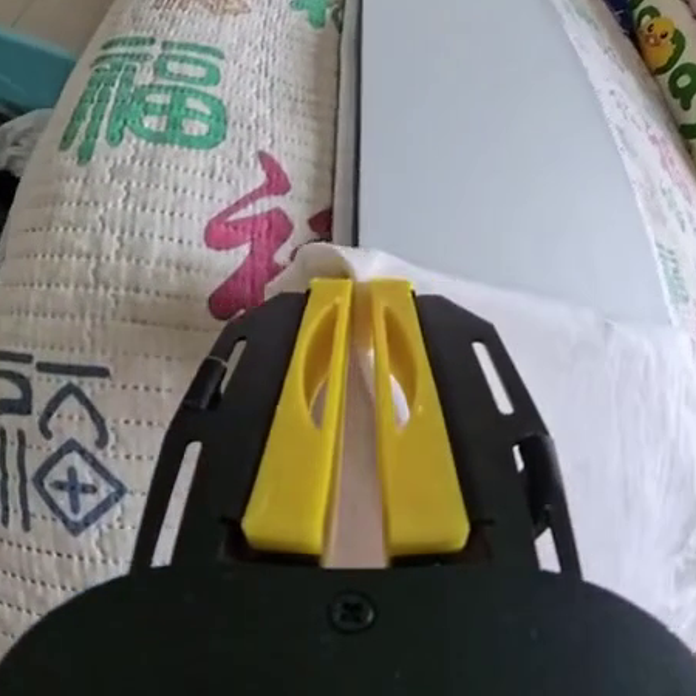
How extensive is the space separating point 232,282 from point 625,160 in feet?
2.080

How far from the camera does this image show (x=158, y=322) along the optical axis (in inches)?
6.69

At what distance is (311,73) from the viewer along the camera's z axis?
0.820 ft

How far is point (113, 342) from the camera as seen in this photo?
0.160 metres

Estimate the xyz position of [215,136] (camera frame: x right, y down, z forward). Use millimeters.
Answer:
(-71, -109, 204)

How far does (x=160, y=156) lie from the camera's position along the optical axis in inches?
7.36

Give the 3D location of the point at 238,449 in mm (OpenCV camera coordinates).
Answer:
(-20, 19, 78)

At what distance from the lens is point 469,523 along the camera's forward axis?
0.068m

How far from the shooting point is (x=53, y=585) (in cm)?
12.9

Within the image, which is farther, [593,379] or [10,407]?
[593,379]

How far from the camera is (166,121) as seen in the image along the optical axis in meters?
0.193

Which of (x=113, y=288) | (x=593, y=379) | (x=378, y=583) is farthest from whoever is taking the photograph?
(x=593, y=379)

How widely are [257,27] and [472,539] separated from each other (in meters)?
0.313

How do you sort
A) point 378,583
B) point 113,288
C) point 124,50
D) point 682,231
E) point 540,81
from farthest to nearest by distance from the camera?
1. point 682,231
2. point 540,81
3. point 124,50
4. point 113,288
5. point 378,583

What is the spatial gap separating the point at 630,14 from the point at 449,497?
181.9 centimetres

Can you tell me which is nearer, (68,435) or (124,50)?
(68,435)

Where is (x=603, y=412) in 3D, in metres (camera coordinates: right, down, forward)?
(0.159, 0.045, 0.245)

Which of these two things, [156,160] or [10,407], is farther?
[156,160]

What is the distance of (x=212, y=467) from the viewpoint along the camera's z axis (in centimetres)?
7.5

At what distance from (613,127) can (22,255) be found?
760 mm

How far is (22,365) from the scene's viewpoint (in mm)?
148

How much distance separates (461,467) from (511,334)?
172 mm

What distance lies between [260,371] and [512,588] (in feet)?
0.206
